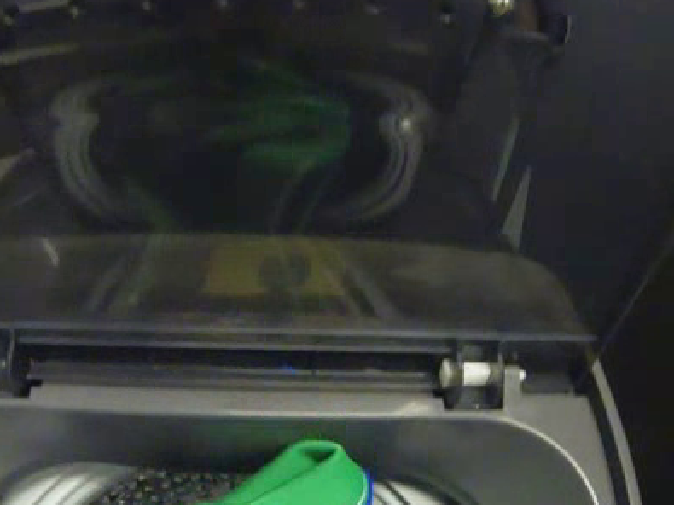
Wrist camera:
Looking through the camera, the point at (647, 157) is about 18 centimetres away.
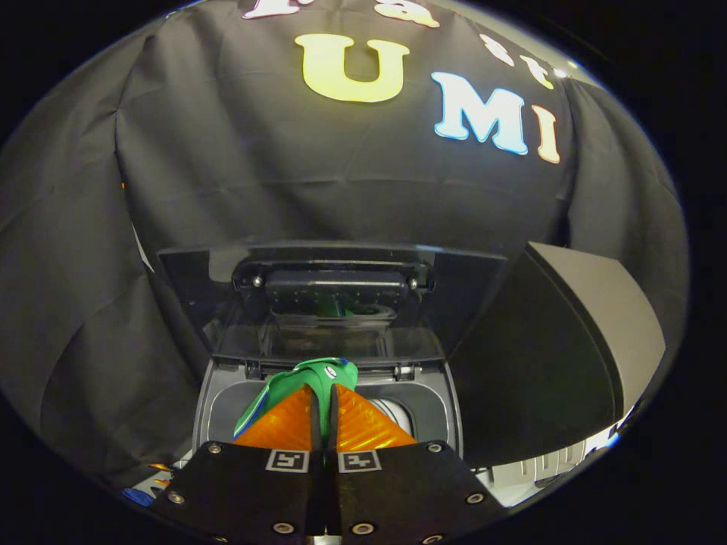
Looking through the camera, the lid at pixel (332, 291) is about 22 centimetres away.
